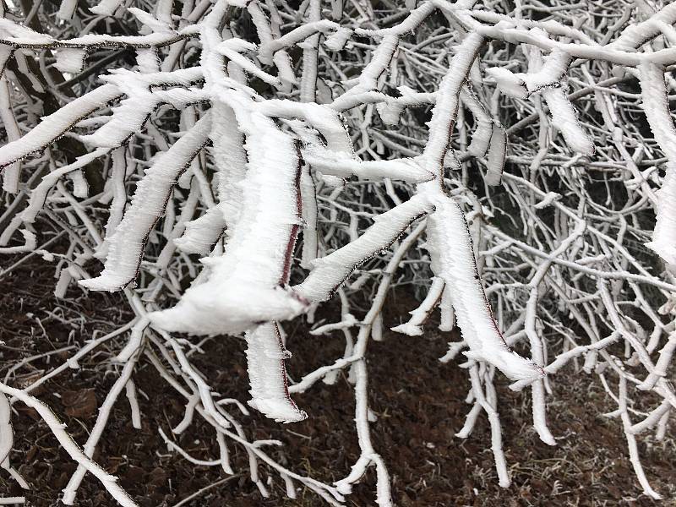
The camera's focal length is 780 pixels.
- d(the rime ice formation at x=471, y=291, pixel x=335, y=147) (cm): 14.2
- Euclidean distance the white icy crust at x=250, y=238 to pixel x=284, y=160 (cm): 7.4
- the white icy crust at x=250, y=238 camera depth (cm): 43.1
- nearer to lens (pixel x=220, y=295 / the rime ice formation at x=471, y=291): pixel x=220, y=295
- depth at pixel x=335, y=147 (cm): 55.9
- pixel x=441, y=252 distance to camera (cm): 53.3
